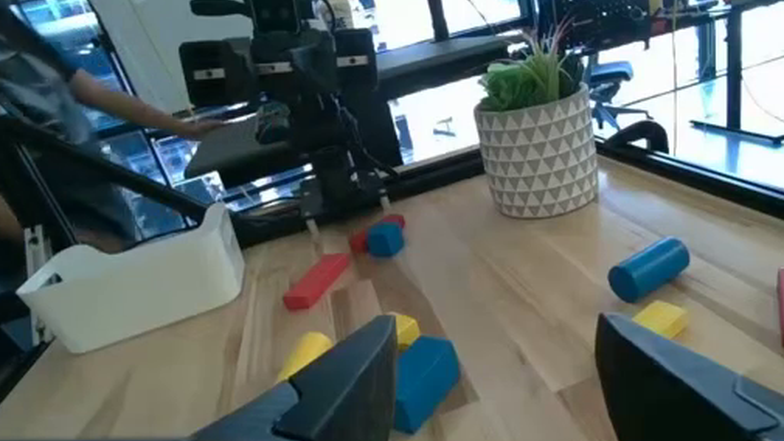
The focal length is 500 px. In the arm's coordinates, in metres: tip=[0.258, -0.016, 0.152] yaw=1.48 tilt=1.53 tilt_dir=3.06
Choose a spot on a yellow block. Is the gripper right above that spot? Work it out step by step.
Yellow block: pixel (660, 317)
Spot straight below the gripper: below the image
Error right in the image ≈ 0.103 m
Error up in the image ≈ 0.206 m
Image right, in the arm's axes = (cos(yaw), sin(yaw)) = (cos(1.48), sin(1.48)) = (0.091, 0.996)
Image up, in the arm's axes = (-sin(yaw), cos(yaw)) = (-0.996, 0.091)
Move = error right × image right + error up × image up = 0.103 × (0.091, 0.996) + 0.206 × (-0.996, 0.091) = (-0.196, 0.121) m
Target = tip + move = (0.258, -0.016) + (-0.196, 0.121) = (0.062, 0.105) m
Distance to move = √((-0.196)² + 0.121²) = 0.230 m
Lined up (within 0.02 m)? 0.230 ≥ 0.02, so no
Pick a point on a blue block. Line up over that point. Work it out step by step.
Blue block: pixel (430, 362)
Spot straight below the gripper: below the image
Error right in the image ≈ -0.056 m
Error up in the image ≈ 0.186 m
Image right, in the arm's axes = (cos(yaw), sin(yaw)) = (cos(1.48), sin(1.48)) = (0.091, 0.996)
Image up, in the arm's axes = (-sin(yaw), cos(yaw)) = (-0.996, 0.091)
Move = error right × image right + error up × image up = -0.056 × (0.091, 0.996) + 0.186 × (-0.996, 0.091) = (-0.190, -0.039) m
Target = tip + move = (0.258, -0.016) + (-0.190, -0.039) = (0.068, -0.055) m
Distance to move = √((-0.190)² + (-0.039)²) = 0.194 m
Lined up before moving (within 0.02 m)? 0.194 ≥ 0.02, so no
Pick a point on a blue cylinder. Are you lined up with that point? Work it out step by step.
Blue cylinder: pixel (660, 261)
Spot straight below the gripper: below the image
Error right in the image ≈ 0.126 m
Error up in the image ≈ 0.268 m
Image right, in the arm's axes = (cos(yaw), sin(yaw)) = (cos(1.48), sin(1.48)) = (0.091, 0.996)
Image up, in the arm's axes = (-sin(yaw), cos(yaw)) = (-0.996, 0.091)
Move = error right × image right + error up × image up = 0.126 × (0.091, 0.996) + 0.268 × (-0.996, 0.091) = (-0.255, 0.150) m
Target = tip + move = (0.258, -0.016) + (-0.255, 0.150) = (0.003, 0.134) m
Distance to move = √((-0.255)² + 0.150²) = 0.296 m
Lined up (within 0.02 m)? 0.296 ≥ 0.02, so no
